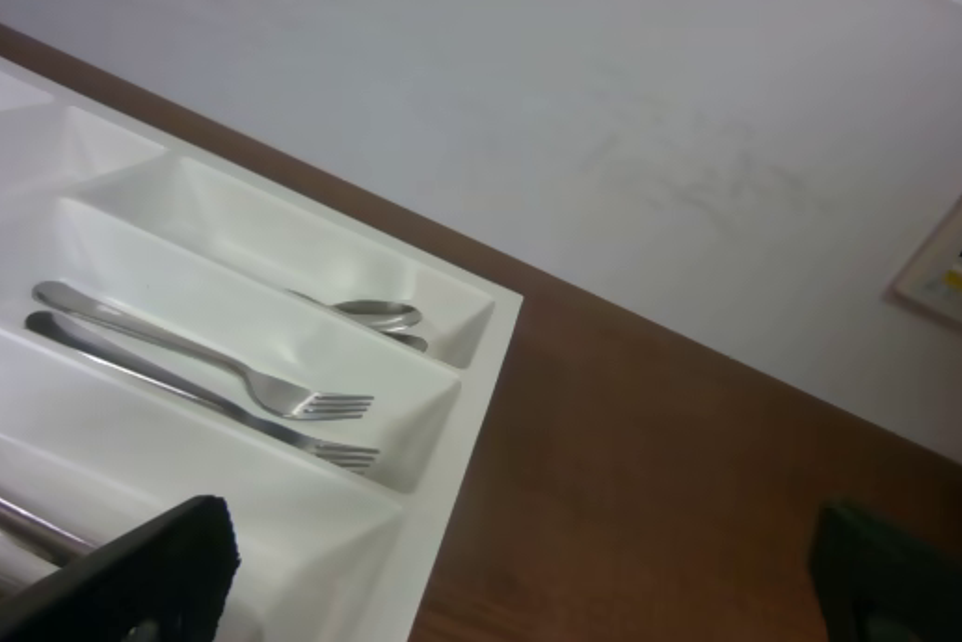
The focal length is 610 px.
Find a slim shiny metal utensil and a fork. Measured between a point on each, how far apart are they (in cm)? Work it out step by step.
Slim shiny metal utensil: pixel (51, 542), depth ≈ 22.3 cm
Fork: pixel (291, 401), depth ≈ 32.7 cm
Gap in the image plane ≈ 6.3 cm
Depth gap = 32.7 - 22.3 = 10.4 cm
Distance = √(gap in the image plane² + depth gap²) = √(6.3² + 10.4²) = 12.2 cm
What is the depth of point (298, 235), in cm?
42.4
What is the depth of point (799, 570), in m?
0.394
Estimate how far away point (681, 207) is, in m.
0.585
